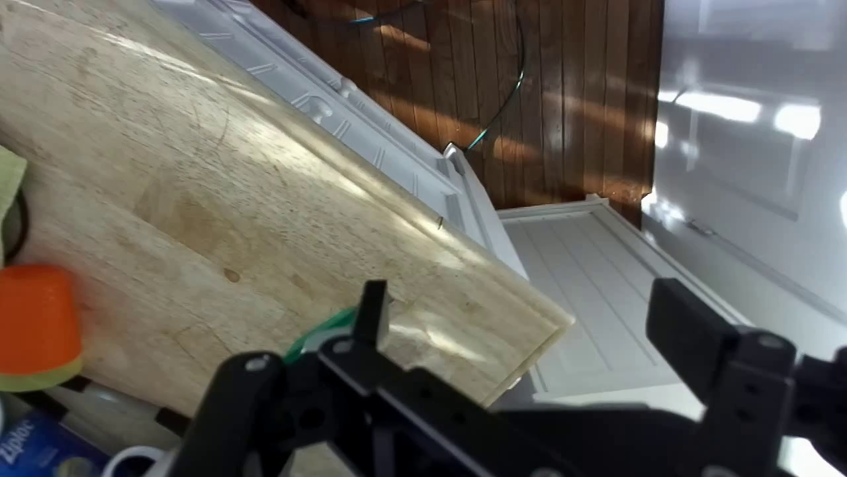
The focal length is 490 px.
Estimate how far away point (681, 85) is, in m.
1.235
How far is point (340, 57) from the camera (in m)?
1.333
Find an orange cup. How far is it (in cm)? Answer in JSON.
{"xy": [36, 321], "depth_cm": 44.3}
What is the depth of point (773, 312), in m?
0.928
